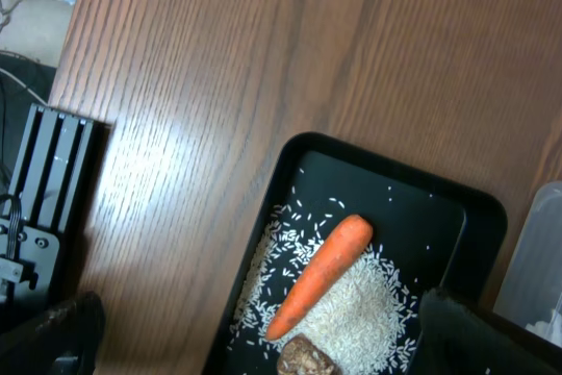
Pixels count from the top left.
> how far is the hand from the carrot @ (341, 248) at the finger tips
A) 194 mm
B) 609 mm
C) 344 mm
A
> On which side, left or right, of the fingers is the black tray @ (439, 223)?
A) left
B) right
B
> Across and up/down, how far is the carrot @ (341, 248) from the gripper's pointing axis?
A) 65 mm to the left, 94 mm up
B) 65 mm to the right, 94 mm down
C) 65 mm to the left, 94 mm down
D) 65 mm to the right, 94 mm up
B
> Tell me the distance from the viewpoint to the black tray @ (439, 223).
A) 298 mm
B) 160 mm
A
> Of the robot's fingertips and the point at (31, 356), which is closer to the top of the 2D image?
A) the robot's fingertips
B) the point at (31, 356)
A
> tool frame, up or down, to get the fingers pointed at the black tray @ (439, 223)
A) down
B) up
A
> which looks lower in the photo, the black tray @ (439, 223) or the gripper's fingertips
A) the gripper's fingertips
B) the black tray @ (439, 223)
A
